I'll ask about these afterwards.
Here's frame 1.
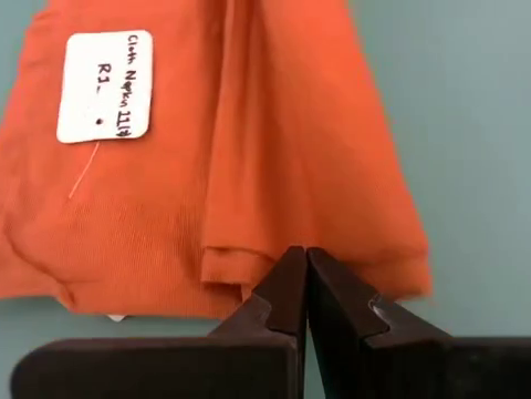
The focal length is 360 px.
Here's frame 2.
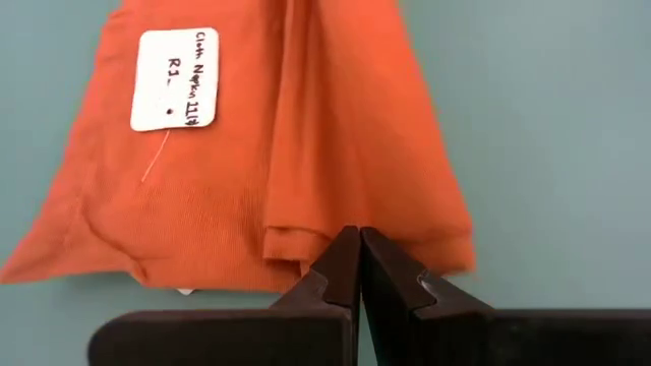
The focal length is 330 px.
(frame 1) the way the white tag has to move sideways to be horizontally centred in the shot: right.
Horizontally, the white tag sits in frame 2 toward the left.
